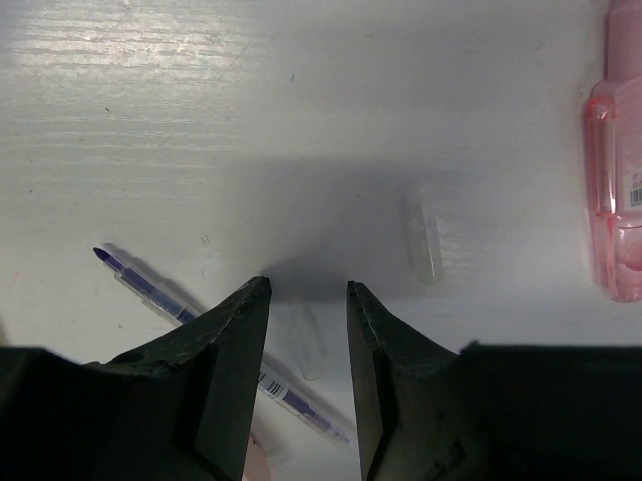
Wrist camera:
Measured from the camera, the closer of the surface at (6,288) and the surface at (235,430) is the surface at (235,430).
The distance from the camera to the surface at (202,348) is 3.2 inches.
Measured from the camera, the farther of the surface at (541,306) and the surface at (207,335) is the surface at (541,306).
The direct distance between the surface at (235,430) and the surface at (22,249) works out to 4.1 inches.
